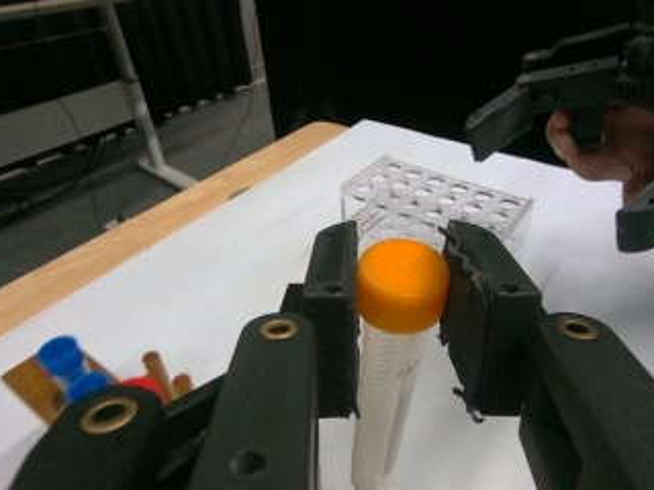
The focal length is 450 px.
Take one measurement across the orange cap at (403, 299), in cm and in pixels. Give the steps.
Real size ≈ 2.1 cm
Endpoints: (403, 237), (403, 333)
Apparent size = 333 − 237 = 96 px
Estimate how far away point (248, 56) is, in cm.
269.1
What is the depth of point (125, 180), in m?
1.850
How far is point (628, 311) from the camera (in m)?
0.374
